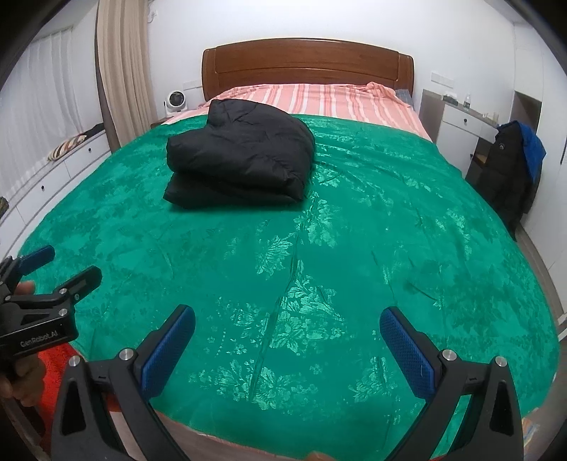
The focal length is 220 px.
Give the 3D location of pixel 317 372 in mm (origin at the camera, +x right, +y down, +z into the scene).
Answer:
(31, 134, 198)

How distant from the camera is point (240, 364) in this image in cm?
20.1

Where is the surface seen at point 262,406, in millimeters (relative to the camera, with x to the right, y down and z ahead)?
(-25, 159, 170)

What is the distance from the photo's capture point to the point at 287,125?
0.410 metres

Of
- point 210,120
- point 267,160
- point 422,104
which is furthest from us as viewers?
point 422,104

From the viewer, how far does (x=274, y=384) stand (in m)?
0.188

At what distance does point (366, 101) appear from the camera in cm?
125.5

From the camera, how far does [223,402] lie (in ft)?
0.557

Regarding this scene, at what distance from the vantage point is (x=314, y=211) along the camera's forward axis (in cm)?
37.3

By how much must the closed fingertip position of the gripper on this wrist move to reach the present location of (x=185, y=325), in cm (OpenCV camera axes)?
(-5.1, 0.4, -3.6)

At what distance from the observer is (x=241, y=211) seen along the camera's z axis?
1.227 ft

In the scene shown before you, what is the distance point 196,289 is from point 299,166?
259 millimetres

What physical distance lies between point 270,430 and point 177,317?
0.532 feet

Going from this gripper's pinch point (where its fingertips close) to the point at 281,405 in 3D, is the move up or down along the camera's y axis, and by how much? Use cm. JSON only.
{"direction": "down", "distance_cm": 12.2}

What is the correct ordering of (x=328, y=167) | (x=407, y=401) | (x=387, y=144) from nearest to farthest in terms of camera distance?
(x=407, y=401) → (x=328, y=167) → (x=387, y=144)

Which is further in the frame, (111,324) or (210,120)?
(210,120)

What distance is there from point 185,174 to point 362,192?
1.126ft

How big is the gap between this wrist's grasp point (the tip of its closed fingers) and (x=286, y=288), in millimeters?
139

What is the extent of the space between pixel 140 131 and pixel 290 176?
7.271 feet

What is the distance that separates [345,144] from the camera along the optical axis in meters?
0.615

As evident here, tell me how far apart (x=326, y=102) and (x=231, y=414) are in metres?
1.537

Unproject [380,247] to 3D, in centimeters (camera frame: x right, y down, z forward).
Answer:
(14.0, 0.6, 31.3)

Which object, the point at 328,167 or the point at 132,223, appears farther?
the point at 328,167

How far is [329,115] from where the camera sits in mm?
1096

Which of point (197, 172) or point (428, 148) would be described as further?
point (428, 148)

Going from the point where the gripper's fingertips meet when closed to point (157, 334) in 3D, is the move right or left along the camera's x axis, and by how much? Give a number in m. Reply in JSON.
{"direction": "left", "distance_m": 0.056}

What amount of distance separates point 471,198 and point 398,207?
0.288 metres
